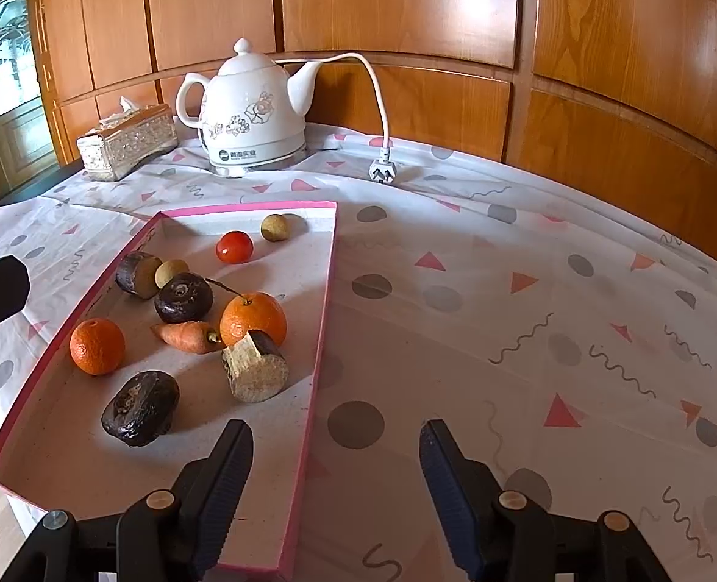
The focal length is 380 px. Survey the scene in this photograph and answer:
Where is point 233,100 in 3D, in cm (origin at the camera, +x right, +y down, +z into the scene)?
(-15.6, -25.0, 42.2)

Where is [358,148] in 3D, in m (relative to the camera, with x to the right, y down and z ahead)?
(0.002, -0.208, 0.520)

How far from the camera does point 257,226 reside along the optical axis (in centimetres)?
34.3

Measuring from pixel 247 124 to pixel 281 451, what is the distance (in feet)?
1.351

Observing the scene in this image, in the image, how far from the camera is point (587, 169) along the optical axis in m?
0.402

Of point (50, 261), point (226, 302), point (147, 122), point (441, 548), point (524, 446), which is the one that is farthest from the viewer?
point (147, 122)

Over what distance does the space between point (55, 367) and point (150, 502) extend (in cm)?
20.1

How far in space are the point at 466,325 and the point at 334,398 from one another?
0.110 m

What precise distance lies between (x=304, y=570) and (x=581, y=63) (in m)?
0.536

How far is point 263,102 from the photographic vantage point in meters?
0.430

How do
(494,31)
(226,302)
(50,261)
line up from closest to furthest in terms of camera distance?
(226,302), (50,261), (494,31)

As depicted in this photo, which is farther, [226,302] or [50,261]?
[50,261]

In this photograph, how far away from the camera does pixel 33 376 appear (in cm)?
16.7

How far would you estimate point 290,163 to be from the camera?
0.503 m

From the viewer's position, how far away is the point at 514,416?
7.81 inches

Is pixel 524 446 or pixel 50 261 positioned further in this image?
pixel 50 261

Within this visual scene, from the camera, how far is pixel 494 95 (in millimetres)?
417

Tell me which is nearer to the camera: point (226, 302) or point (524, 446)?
point (524, 446)

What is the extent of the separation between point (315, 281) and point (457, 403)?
13.9cm

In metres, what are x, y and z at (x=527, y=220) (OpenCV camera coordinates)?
(0.171, -0.074, 0.350)

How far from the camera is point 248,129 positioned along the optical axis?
1.450 ft

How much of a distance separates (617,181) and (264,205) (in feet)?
1.403

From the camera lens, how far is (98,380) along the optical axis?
20.1cm
